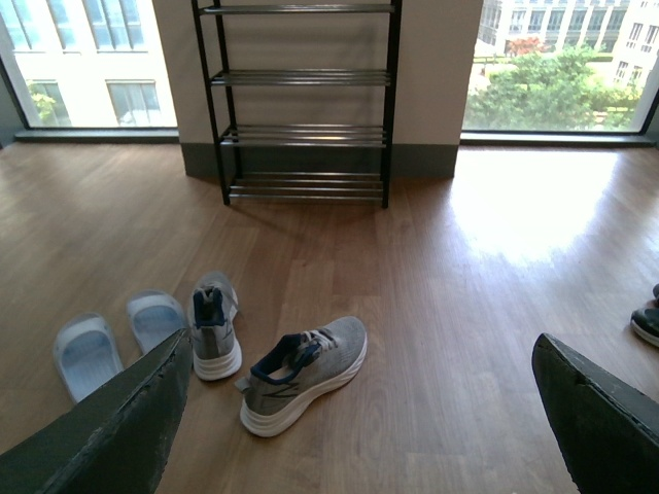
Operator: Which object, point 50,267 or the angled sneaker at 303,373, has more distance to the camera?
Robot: point 50,267
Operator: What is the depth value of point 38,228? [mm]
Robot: 1151
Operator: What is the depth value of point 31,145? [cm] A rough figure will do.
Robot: 174
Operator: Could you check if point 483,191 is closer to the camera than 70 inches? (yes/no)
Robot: Yes
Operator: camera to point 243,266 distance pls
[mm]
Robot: 986
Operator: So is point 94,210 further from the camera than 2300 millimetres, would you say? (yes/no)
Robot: No
